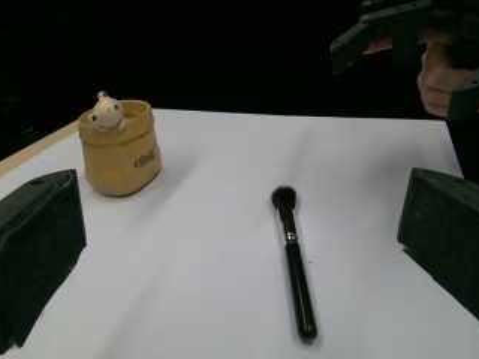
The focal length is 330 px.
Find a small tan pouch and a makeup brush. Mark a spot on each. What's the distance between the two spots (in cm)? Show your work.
Small tan pouch: pixel (121, 153), depth: about 31.8 cm
Makeup brush: pixel (283, 196), depth: about 29.6 cm
Difference across the image: about 15.9 cm
Depth difference = 31.8 - 29.6 = 2.2 cm
Distance = sqrt(difference across the image^2 + depth difference^2) = sqrt(15.9^2 + 2.2^2) = 16.1 cm
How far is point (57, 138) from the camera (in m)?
0.547
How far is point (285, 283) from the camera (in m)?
0.231
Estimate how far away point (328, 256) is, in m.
0.249
